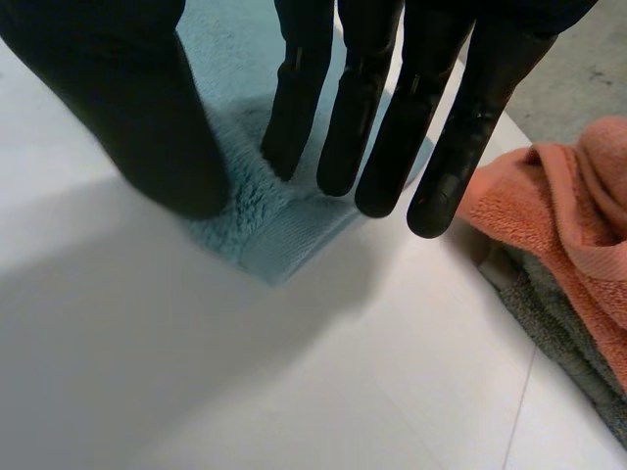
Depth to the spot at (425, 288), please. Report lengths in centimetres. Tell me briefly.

The spot at (425, 288) has a depth from the camera of 19.7 cm.

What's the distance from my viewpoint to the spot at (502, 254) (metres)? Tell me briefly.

The spot at (502, 254) lies at roughly 0.236 m from the camera.

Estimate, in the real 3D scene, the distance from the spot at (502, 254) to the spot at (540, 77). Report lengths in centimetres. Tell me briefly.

From the spot at (502, 254) to the spot at (540, 77) it is 42.8 cm.

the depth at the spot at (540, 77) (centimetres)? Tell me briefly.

The spot at (540, 77) has a depth from the camera of 53.5 cm.

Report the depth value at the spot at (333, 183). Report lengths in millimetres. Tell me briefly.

Measured from the camera, the spot at (333, 183) is 141 mm away.

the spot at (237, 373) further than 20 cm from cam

no

